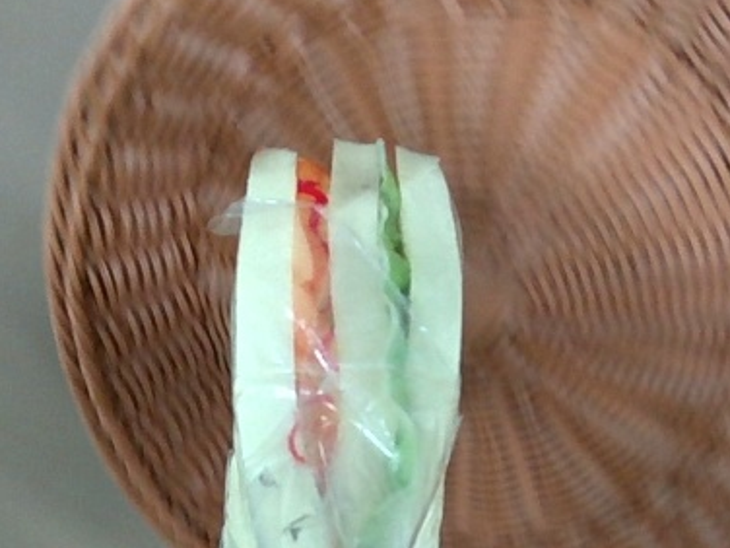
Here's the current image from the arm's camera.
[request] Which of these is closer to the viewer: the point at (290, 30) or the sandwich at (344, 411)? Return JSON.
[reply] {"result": "sandwich at (344, 411)"}
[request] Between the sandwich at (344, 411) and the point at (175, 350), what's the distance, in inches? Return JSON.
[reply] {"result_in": 7.4}
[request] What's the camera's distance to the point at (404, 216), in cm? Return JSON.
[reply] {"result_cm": 14.4}
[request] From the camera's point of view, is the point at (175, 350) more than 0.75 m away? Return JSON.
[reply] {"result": false}
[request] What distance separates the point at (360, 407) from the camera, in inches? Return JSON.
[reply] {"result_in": 5.1}
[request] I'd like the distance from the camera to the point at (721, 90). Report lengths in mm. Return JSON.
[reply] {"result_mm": 246}
